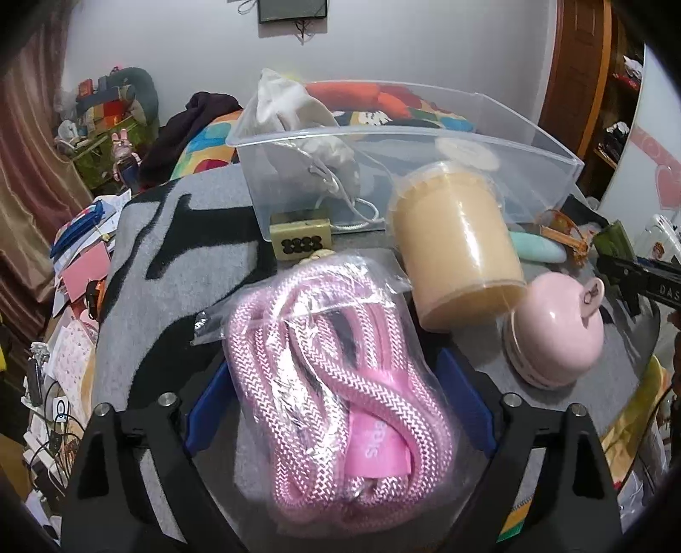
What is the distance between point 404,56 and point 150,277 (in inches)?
74.44

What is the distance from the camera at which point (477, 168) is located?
13.5 centimetres

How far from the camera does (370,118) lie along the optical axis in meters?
0.238

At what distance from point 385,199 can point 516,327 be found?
0.337 feet

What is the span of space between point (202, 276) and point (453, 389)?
14.5cm

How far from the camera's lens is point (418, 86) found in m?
0.214

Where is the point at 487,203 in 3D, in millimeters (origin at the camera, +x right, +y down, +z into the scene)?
(66, -32, 102)

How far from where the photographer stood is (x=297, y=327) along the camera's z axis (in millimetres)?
91

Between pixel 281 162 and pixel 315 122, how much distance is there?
0.242 feet

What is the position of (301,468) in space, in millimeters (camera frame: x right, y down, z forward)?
(-12, 59, 64)

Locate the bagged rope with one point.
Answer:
(336, 374)

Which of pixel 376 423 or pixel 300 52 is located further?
pixel 300 52

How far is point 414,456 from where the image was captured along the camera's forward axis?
6.5 cm

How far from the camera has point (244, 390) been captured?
0.078 m

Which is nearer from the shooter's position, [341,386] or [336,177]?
[341,386]

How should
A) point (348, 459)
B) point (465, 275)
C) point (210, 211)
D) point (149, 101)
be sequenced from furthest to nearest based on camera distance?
point (149, 101)
point (210, 211)
point (465, 275)
point (348, 459)

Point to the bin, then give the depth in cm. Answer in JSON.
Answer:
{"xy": [531, 141], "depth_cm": 17.2}

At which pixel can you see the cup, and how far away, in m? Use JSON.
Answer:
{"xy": [458, 246], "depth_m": 0.094}

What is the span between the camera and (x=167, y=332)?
0.116 metres

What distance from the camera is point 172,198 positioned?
19.5cm
